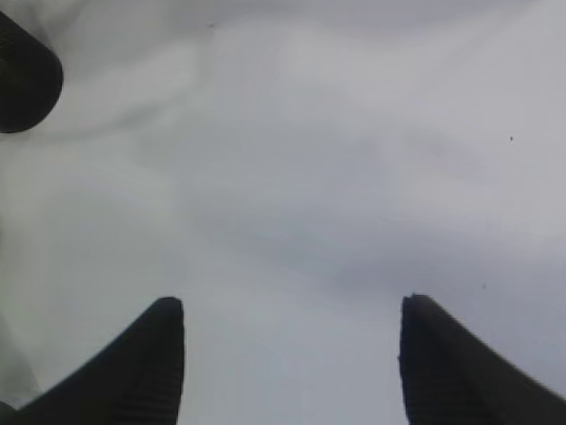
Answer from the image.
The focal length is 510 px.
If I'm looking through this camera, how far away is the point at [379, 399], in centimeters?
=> about 29.4 cm
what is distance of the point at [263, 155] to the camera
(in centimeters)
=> about 35.1 cm
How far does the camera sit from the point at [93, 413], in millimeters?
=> about 74 mm
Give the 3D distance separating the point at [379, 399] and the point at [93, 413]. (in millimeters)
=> about 246 mm
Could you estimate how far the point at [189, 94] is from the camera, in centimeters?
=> about 37.9 cm
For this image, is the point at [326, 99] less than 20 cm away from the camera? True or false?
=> false
